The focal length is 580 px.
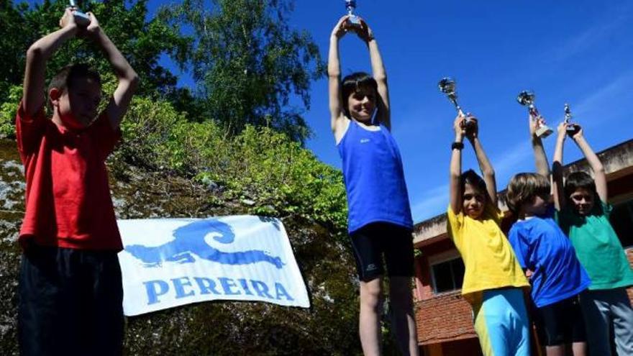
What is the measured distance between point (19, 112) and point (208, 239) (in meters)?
2.16

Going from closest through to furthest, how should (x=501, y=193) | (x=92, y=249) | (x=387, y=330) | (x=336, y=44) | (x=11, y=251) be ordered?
(x=92, y=249) < (x=336, y=44) < (x=11, y=251) < (x=387, y=330) < (x=501, y=193)

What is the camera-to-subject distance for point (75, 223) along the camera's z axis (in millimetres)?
2223

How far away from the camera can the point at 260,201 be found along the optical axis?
5.04 meters

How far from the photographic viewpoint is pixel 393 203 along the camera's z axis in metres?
2.66

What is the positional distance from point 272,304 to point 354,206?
1.67m

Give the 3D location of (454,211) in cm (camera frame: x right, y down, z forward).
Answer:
(85, 20, 360)

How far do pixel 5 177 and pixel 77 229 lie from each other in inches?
100

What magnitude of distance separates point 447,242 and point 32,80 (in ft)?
41.3

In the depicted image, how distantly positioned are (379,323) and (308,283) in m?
1.89

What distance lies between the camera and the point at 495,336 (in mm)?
3180

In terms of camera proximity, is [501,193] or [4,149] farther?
[501,193]

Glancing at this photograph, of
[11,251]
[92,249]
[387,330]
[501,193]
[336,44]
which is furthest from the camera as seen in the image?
[501,193]

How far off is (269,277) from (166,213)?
100cm

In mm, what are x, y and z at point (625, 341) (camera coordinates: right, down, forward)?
(1968, 1045, 3713)

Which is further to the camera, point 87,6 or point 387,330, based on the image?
point 87,6

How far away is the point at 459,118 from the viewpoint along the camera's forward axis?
3.63 meters

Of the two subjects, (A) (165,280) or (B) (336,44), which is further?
(A) (165,280)

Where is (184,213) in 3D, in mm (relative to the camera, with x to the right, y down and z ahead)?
(-1063, 284, 4695)

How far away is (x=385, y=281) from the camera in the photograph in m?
4.93

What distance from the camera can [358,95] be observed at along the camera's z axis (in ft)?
10.0

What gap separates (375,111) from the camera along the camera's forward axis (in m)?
3.11

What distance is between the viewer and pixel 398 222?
2629 mm
